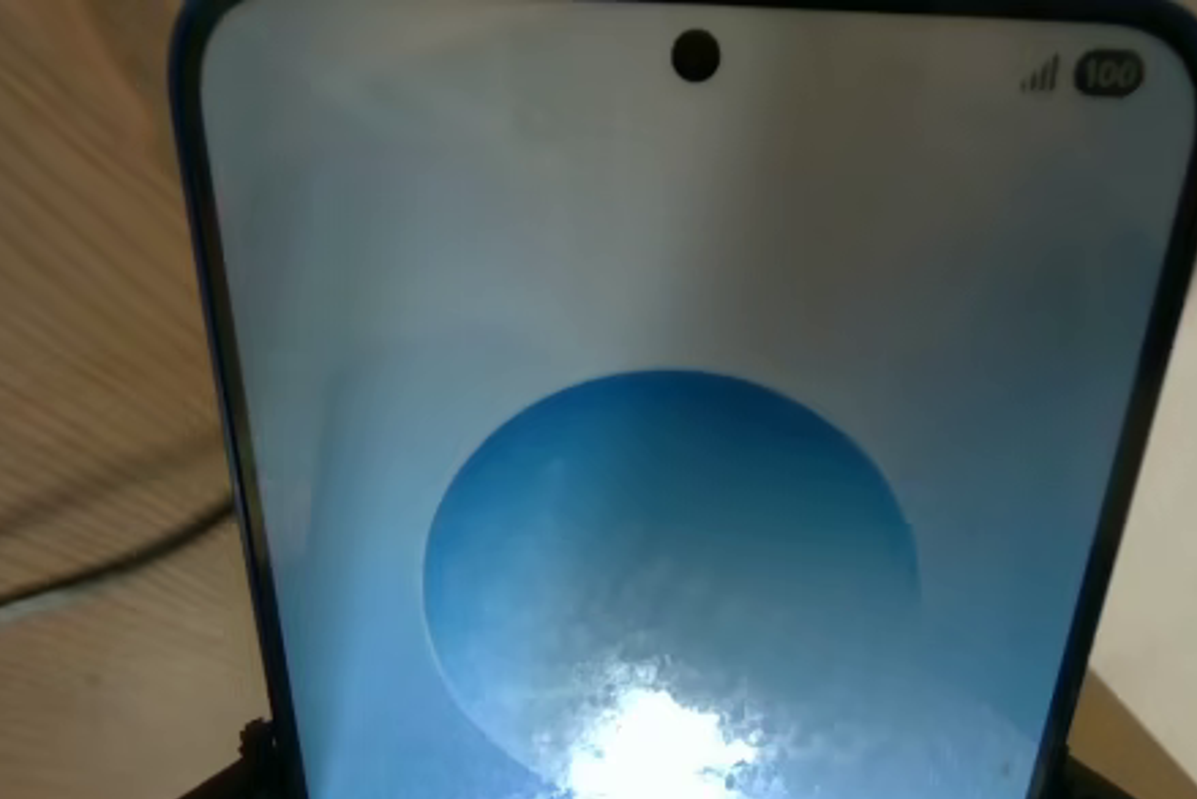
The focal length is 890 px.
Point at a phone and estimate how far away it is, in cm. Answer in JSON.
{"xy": [693, 282], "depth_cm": 6.9}
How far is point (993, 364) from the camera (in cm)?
7.1
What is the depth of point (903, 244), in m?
0.068
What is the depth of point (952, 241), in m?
0.067
